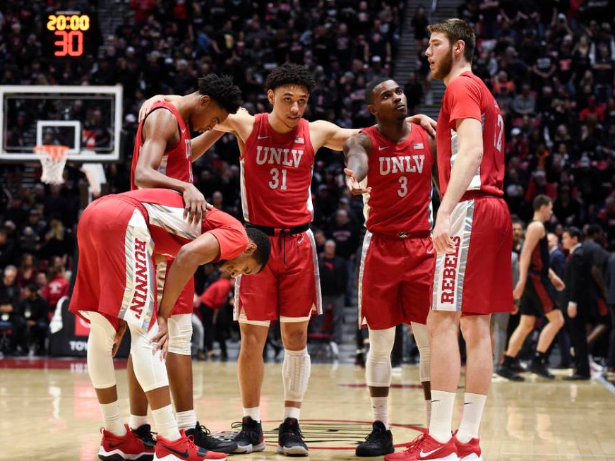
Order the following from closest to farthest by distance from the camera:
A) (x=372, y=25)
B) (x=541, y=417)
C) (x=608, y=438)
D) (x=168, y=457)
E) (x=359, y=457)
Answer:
1. (x=168, y=457)
2. (x=359, y=457)
3. (x=608, y=438)
4. (x=541, y=417)
5. (x=372, y=25)

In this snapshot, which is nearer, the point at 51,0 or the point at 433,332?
the point at 433,332

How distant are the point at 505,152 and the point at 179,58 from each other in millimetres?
7829

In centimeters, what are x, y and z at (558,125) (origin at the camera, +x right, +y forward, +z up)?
(500, 1712, 209)

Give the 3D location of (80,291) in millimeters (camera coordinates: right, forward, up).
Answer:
(-1207, 4522, -326)

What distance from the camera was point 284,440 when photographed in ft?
16.6

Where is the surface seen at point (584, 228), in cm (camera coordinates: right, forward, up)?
(461, 1429, 4)

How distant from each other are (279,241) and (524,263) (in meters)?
5.72

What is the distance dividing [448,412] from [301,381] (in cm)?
115

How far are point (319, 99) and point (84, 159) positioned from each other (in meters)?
6.66

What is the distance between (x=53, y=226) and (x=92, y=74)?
480 centimetres

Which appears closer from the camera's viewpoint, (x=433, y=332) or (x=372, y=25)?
(x=433, y=332)

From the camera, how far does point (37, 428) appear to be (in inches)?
228

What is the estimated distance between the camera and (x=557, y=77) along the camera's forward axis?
18.5 metres

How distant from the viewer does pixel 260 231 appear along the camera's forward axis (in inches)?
189

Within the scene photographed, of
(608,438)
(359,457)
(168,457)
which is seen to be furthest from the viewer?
(608,438)

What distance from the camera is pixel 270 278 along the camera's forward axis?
5403 millimetres

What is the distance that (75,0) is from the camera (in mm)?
21167

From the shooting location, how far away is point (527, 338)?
12.9m

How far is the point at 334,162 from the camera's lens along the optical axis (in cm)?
1731

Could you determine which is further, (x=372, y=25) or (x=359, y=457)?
(x=372, y=25)

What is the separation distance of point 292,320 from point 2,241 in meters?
11.8

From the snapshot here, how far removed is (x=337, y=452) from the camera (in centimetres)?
512
